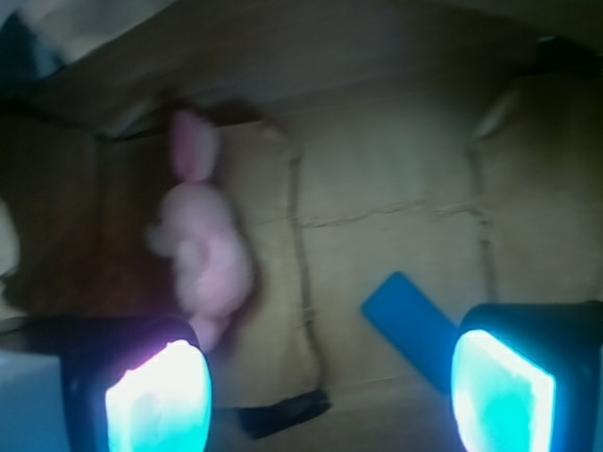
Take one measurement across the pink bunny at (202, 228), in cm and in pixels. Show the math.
Real size ≈ 4.0 cm
Opposite edges: (148, 242), (233, 221)
Size in the image = √((233 - 148)² + (242 - 221)²) = 88 px
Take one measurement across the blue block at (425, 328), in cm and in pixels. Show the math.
Real size ≈ 3.0 cm
Opposite edges: (401, 353), (441, 312)
Size in the image = √((441 - 401)² + (353 - 312)²) = 57 px
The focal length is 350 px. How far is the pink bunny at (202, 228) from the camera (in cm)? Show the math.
Distance from the camera = focal length × real size / size in the image = 350 × 4.0 / 88 = 15.9 cm
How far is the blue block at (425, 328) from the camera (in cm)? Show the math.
Distance from the camera = focal length × real size / size in the image = 350 × 3.0 / 57 = 18.4 cm
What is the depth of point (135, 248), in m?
0.18
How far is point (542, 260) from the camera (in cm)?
18.3
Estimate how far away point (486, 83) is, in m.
0.19
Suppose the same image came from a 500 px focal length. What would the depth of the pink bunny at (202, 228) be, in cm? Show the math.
Distance from the camera = focal length × real size / size in the image = 500 × 4.0 / 88 = 22.7 cm
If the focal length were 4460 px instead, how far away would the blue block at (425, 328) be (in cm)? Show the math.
Distance from the camera = focal length × real size / size in the image = 4460 × 3.0 / 57 = 234.7 cm
